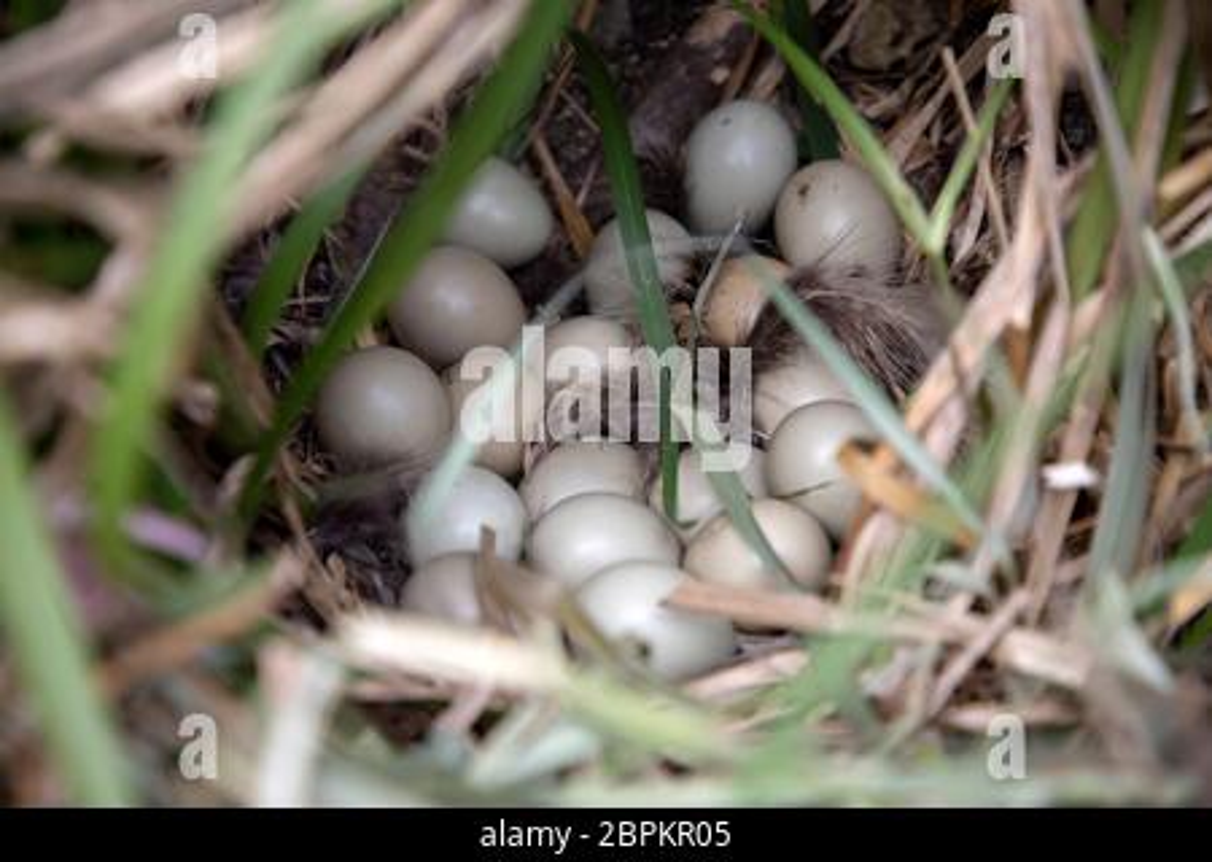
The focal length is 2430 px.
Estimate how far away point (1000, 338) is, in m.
0.618
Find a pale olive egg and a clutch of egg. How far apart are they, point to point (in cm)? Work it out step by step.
Pale olive egg: at (655, 620), depth ≈ 61.9 cm
Clutch of egg: at (585, 478), depth ≈ 69.4 cm
Gap in the image plane ≈ 3.9 cm
Depth gap = 69.4 − 61.9 = 7.5 cm
Straight-line distance = √(gap in the image plane² + depth gap²) = √(3.9² + 7.5²) = 8.5 cm
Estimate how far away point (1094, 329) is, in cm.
61.1
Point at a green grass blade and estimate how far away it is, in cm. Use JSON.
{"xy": [636, 243], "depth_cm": 69.8}
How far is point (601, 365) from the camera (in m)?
0.714
